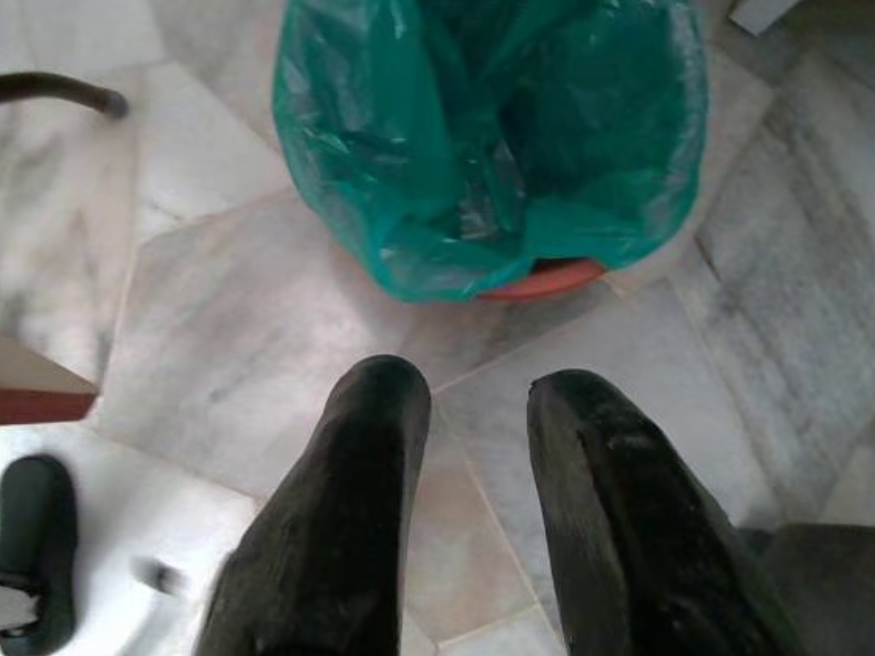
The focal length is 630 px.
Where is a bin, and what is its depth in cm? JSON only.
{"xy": [488, 129], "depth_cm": 60.0}
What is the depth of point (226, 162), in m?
0.640
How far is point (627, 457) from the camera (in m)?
0.067
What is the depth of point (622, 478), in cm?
6.4
